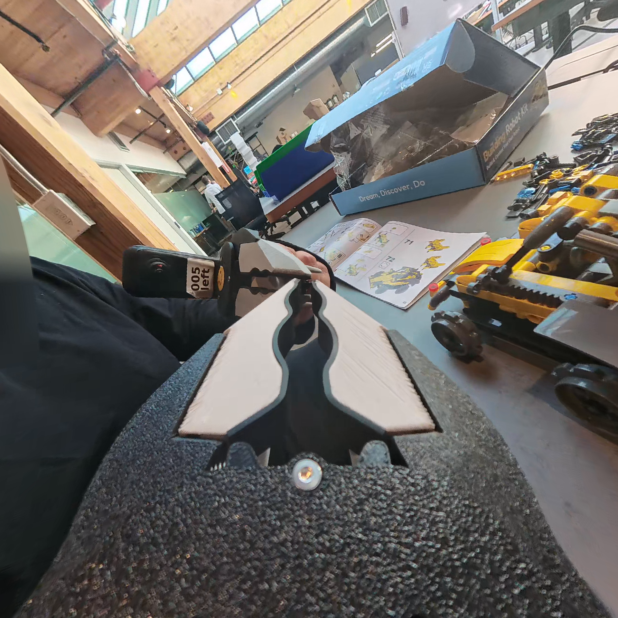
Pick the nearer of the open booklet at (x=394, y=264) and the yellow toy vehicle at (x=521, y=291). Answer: The yellow toy vehicle
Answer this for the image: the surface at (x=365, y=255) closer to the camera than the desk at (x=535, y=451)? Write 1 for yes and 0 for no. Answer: 0
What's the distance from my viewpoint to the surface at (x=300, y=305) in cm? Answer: ~13.6 centimetres
